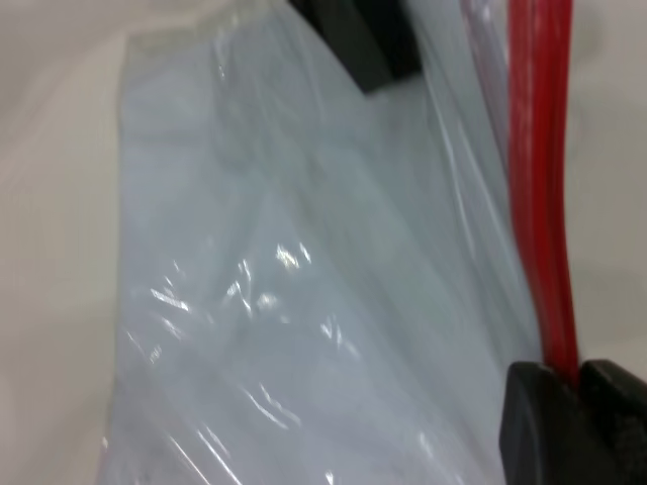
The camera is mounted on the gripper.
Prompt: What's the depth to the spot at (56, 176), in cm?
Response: ~30.6 centimetres.

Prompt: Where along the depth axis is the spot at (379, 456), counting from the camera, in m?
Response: ~0.228 metres.

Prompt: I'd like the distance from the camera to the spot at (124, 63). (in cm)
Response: ~31.2 centimetres.

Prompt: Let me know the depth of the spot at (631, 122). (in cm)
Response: ~23.3 centimetres.

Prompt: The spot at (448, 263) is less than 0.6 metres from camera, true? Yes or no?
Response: Yes.

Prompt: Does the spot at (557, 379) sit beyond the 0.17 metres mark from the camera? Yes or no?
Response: No.

